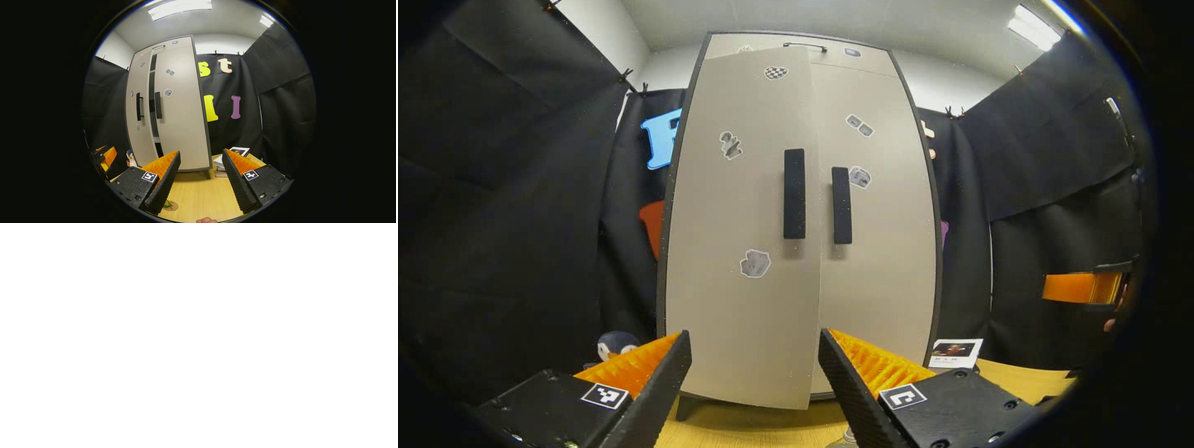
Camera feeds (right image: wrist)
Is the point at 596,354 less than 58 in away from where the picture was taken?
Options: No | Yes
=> Yes
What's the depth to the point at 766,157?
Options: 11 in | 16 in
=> 16 in
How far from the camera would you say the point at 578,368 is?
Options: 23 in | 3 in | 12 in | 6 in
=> 23 in
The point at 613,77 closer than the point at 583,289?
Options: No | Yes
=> No
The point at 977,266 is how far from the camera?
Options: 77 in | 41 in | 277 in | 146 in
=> 41 in
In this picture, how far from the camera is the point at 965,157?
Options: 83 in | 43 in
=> 43 in
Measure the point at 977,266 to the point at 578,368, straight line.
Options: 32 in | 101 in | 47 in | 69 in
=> 69 in
